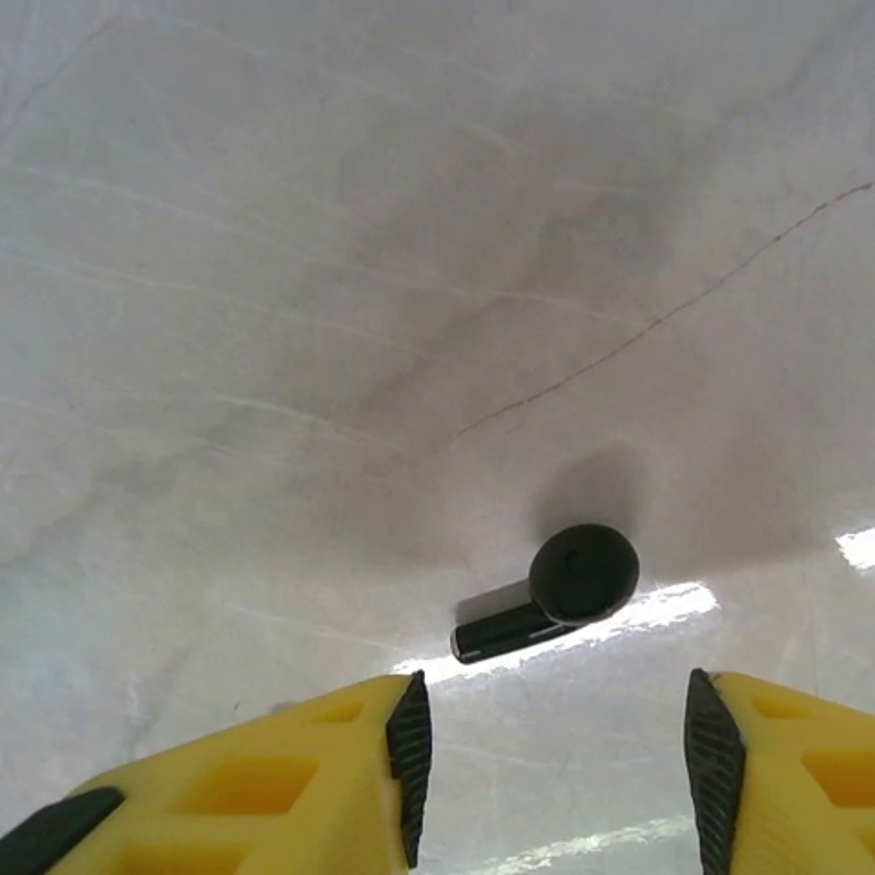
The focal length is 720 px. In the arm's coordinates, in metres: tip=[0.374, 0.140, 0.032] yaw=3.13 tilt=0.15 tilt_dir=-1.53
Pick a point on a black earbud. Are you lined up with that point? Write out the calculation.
Black earbud: pixel (584, 573)
Going straight down, the gripper lands at: (557, 635)
Offset right in the image ≈ 0.004 m
Offset up in the image ≈ 0.013 m
Image right, in the arm's axes = (cos(yaw), sin(yaw)) = (cos(3.13), sin(3.13)) = (-1.000, 0.012)
Image up, in the arm's axes = (-sin(yaw), cos(yaw)) = (-0.012, -1.000)
Move = offset right × image right + offset up × image up = 0.004 × (-1.000, 0.012) + 0.013 × (-0.012, -1.000) = (-0.004, -0.013) m
Goal = tip + move = (0.374, 0.140) + (-0.004, -0.013) = (0.370, 0.127) m
Distance to move = √((-0.004)² + (-0.013)²) = 0.014 m
Lined up (within 0.02 m)? 0.014 < 0.02, so yes
